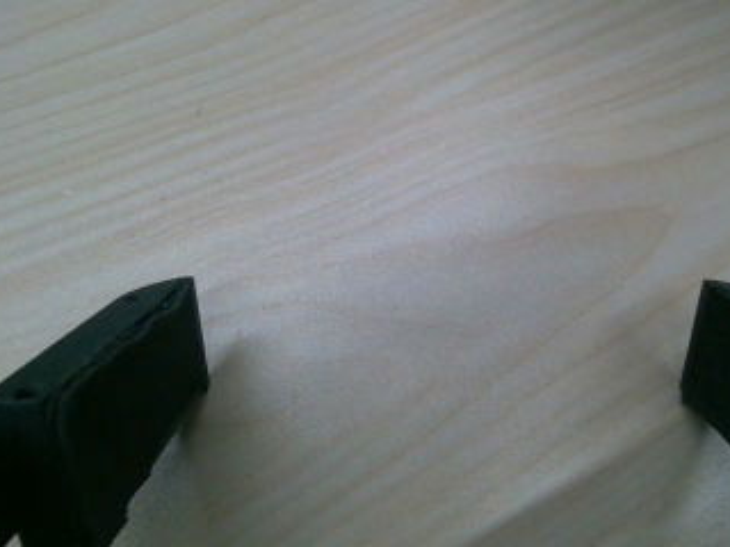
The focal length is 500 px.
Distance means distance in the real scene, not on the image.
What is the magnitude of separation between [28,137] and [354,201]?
87mm

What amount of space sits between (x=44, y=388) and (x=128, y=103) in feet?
0.327

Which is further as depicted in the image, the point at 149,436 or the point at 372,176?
the point at 372,176

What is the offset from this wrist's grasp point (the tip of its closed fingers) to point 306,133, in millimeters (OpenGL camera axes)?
(-32, 43, -14)

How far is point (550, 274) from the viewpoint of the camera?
10.4cm

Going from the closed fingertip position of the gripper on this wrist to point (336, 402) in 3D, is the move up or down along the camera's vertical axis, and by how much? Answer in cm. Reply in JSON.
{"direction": "down", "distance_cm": 1.7}

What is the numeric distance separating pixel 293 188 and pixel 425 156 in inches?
1.29

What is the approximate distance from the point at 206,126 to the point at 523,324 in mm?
92

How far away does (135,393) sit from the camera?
7.0 cm

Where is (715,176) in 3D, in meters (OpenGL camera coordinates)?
(0.084, 0.023, -0.112)

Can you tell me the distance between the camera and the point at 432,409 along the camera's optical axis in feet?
0.307

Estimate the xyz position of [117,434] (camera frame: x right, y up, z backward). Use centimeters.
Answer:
(-3.2, -2.1, -6.6)

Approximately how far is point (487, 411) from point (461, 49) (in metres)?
0.099

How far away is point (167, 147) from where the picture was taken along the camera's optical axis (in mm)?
127

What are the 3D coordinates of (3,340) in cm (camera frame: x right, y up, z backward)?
(-7.4, -1.4, -10.7)

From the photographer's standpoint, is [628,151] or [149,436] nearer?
[149,436]

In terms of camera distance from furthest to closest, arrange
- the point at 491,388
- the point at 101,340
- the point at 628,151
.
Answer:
the point at 628,151
the point at 491,388
the point at 101,340

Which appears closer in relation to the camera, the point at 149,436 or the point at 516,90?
the point at 149,436

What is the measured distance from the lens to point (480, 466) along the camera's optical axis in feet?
0.290

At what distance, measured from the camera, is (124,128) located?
0.431 ft

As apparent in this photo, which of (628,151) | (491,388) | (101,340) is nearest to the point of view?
(101,340)

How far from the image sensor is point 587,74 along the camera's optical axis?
5.08 inches

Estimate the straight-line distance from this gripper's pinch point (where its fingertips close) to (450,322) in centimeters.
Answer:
1.2

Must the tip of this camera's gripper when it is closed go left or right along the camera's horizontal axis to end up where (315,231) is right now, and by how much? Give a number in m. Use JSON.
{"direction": "left", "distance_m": 0.028}

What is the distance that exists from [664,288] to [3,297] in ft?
0.466

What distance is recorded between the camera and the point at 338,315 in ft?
0.340

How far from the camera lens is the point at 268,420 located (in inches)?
3.76
